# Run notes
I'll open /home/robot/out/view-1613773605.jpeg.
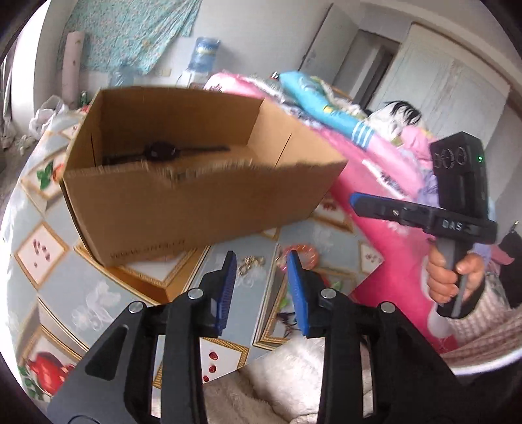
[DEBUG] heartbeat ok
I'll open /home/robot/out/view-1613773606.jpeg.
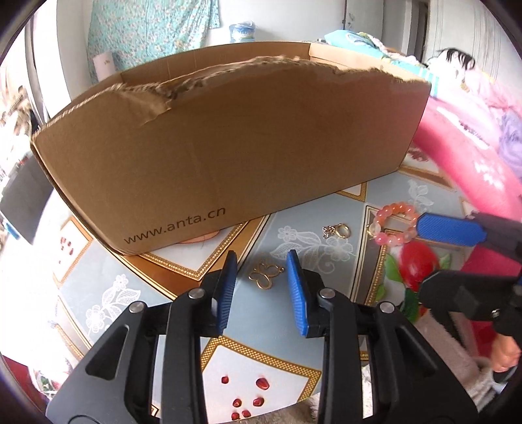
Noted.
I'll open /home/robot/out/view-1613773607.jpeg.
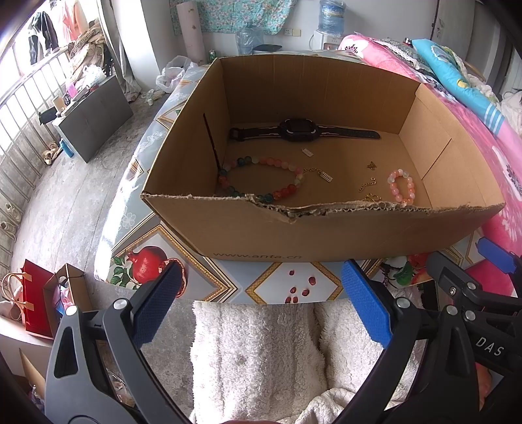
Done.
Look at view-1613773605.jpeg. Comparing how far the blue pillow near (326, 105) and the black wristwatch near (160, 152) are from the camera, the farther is the blue pillow.
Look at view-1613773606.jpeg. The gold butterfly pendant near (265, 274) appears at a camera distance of 0.124 metres.
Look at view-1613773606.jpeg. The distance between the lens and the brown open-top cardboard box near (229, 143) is 0.095 metres.
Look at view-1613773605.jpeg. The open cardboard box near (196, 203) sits 0.152 metres from the camera.
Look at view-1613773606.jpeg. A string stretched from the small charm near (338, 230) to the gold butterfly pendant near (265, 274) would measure 0.065 metres.
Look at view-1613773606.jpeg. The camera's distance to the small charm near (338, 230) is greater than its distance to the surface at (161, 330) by 0.081 metres.
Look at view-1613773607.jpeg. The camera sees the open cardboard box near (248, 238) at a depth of 0.128 metres.
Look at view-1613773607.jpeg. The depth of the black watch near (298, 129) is 0.255 metres.
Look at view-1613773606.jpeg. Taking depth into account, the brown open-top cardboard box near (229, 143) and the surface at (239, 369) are 0.122 metres apart.
